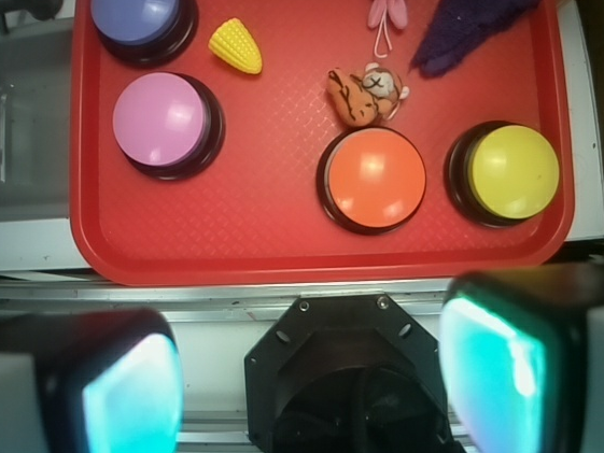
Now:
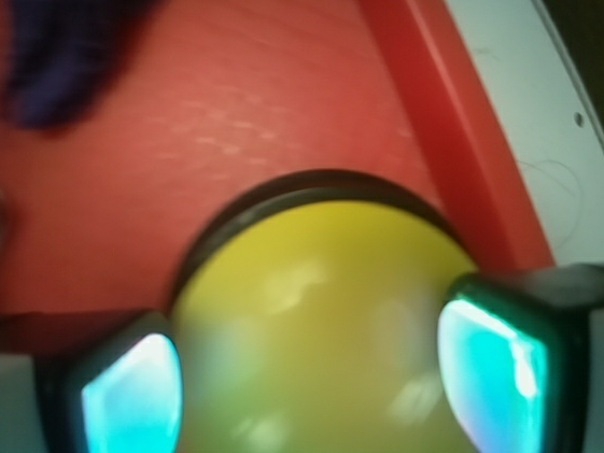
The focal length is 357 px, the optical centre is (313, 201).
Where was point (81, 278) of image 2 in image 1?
[419, 129]
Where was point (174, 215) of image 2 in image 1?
[457, 122]
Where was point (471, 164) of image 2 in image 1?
[557, 140]
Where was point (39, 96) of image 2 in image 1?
[435, 66]
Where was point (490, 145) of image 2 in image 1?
[565, 137]
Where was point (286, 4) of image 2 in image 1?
[513, 68]
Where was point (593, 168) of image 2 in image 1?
[594, 164]
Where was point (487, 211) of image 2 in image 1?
[557, 156]
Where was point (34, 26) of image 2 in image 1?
[446, 44]
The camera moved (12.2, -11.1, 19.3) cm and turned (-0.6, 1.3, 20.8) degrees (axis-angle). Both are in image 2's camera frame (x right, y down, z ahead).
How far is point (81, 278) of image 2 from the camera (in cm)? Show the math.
Same point in image 1: (419, 129)
Lens distortion: too large to triangulate
Depth: about 10.0 cm
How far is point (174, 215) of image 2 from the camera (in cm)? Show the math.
Same point in image 1: (457, 122)
Lens distortion: small
Corrected for the turn = (457, 122) rotated by (0.6, -1.3, -20.8) degrees = (410, 74)
Parallax in x = 410 - 174 = 236 px
Pixels from centre = 410 - 313 = 97 px
Depth = (focal length * move right - pixels from centre * move ahead) / parallax = (357 * 12.2 - 97 * 19.3) / 236 = (4355.4 - 1872.1) / 236 = 2483.3 / 236 = 10.5 cm
